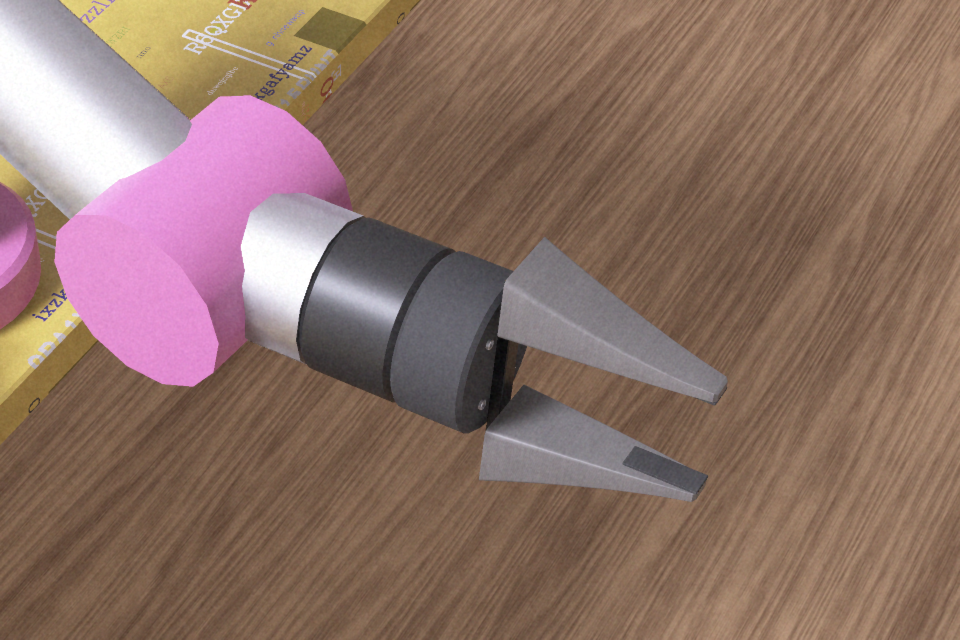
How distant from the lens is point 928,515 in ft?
6.962

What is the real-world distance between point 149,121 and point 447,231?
139.8 centimetres

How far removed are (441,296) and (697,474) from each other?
0.446ft

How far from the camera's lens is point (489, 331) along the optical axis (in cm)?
95.0

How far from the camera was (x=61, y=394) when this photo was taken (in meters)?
2.213

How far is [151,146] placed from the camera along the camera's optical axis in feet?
3.278

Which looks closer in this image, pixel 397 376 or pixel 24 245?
pixel 397 376

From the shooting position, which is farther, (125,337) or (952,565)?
(952,565)

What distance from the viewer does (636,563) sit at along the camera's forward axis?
2072 mm

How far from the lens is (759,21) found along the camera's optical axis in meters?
2.686

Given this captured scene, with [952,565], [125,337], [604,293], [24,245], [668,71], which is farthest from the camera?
[668,71]

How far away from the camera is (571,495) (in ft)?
6.991

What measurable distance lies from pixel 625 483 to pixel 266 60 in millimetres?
530

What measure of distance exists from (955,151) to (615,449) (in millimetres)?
1634

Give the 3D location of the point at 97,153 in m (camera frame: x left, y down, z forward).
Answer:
(0.172, -0.075, 0.999)

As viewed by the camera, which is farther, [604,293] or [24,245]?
[24,245]

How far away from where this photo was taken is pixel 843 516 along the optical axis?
2.119 m

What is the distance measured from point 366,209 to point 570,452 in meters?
1.473

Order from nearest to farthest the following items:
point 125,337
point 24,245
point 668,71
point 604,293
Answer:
1. point 604,293
2. point 125,337
3. point 24,245
4. point 668,71

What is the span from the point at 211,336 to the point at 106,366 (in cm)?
129.6

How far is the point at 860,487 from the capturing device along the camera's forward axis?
214.6 centimetres

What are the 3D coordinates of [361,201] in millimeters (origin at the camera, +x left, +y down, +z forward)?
(130, -130, 2433)

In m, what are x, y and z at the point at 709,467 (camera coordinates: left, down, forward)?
(-0.224, 0.144, 2.161)
